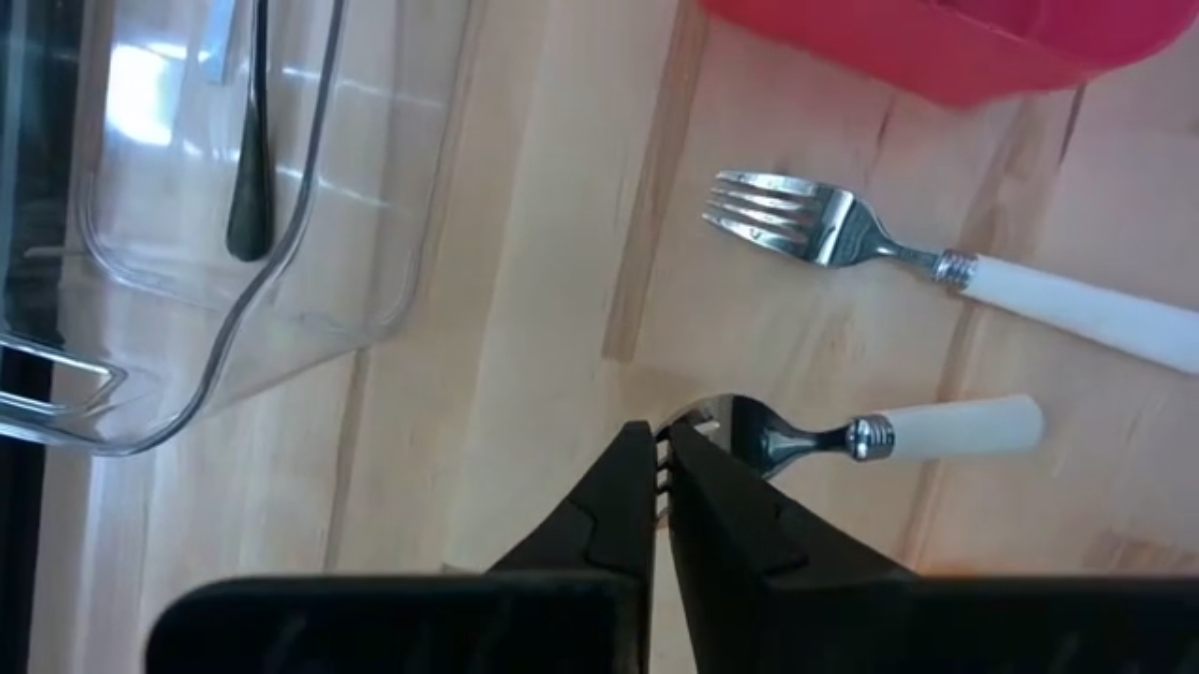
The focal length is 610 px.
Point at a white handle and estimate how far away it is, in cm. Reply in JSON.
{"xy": [1143, 326], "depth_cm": 18.8}
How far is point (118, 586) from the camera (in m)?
0.263
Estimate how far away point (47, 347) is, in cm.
25.0
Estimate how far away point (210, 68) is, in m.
0.229
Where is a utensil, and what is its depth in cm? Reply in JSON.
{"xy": [806, 218], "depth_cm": 19.3}
